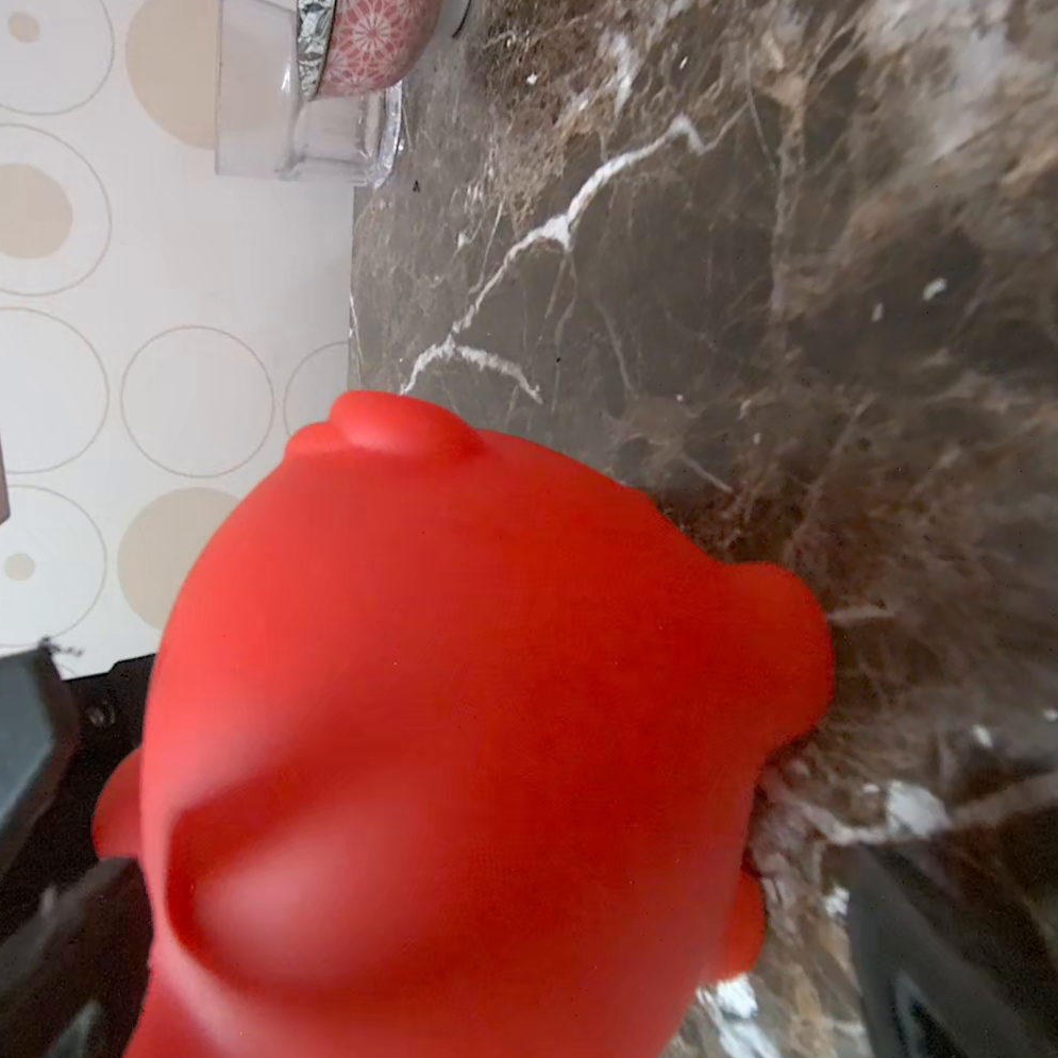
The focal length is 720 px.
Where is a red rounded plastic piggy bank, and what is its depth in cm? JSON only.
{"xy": [392, 610], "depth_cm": 9.3}
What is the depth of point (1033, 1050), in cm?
6.4
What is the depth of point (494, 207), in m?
0.26
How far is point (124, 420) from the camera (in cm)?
51.4
